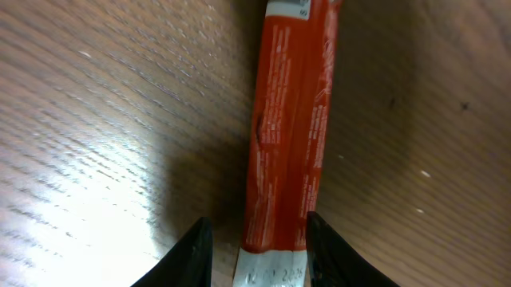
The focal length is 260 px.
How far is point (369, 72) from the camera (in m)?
0.10
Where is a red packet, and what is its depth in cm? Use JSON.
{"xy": [293, 91], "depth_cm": 8.7}
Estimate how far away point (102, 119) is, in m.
0.09
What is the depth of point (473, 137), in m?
0.12
